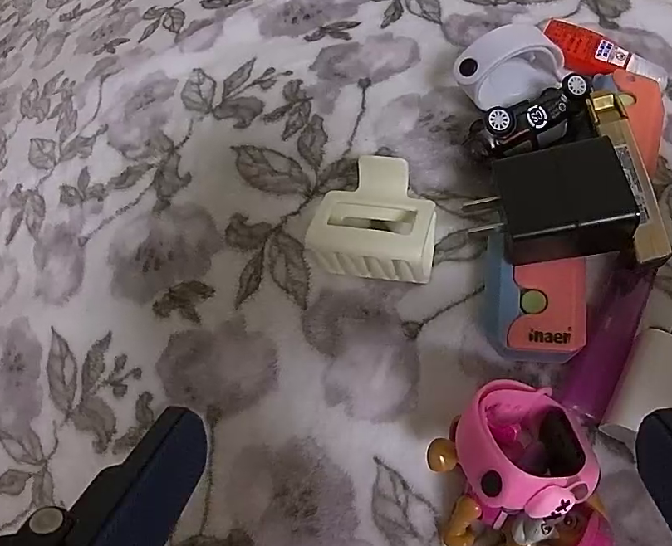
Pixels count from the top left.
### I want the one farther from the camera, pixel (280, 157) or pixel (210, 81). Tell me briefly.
Pixel (210, 81) is farther.

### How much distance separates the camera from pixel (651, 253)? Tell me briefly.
Around 17.2 cm.

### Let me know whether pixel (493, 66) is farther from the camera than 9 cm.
yes

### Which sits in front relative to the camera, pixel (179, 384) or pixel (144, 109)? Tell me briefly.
Pixel (179, 384) is nearer.

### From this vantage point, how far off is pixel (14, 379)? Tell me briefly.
It's roughly 26.5 cm from the lens.

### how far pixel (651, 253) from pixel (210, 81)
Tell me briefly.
Around 28.1 cm.

